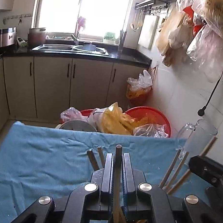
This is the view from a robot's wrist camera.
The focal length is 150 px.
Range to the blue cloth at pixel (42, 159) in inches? Approx. 14 in.
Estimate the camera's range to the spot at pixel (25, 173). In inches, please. Approx. 12 in.
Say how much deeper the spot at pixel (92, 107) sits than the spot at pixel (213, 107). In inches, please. Approx. 37 in.
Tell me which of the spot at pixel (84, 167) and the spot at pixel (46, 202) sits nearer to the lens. The spot at pixel (46, 202).
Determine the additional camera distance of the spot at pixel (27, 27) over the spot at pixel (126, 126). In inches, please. Approx. 22 in.
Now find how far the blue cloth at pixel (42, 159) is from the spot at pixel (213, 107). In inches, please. Approx. 28 in.
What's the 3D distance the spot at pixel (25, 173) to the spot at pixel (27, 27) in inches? Approx. 72 in.
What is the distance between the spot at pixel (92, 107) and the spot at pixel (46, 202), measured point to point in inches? Approx. 58 in.
